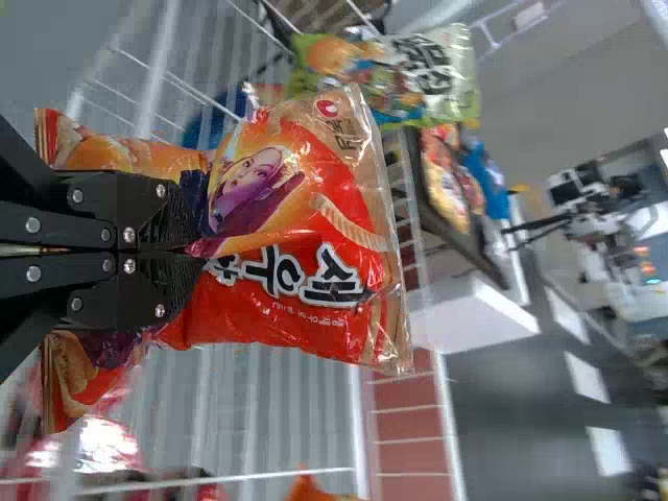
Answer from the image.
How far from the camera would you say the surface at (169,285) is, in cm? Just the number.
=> 15.0
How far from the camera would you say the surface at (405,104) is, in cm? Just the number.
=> 44.9
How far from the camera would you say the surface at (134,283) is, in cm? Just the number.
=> 13.1
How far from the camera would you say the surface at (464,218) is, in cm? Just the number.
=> 129.2
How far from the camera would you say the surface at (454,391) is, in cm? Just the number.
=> 271.0
